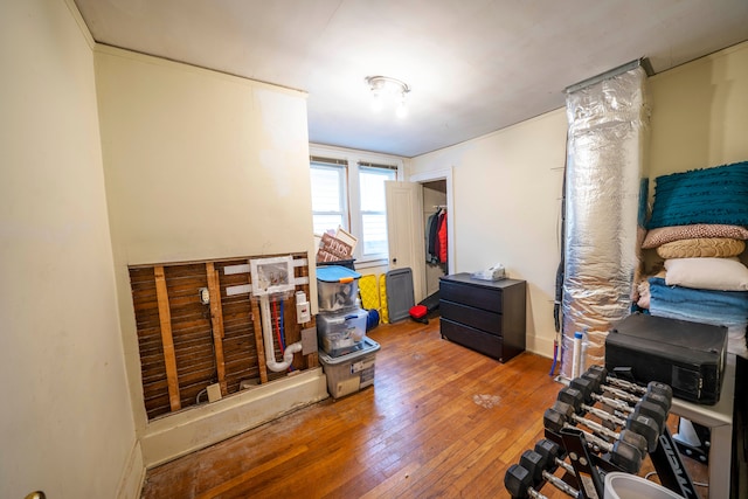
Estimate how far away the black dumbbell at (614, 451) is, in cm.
64.8
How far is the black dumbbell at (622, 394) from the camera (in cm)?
90.7
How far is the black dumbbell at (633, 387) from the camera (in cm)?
97.8
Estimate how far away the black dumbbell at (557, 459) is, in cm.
74.6
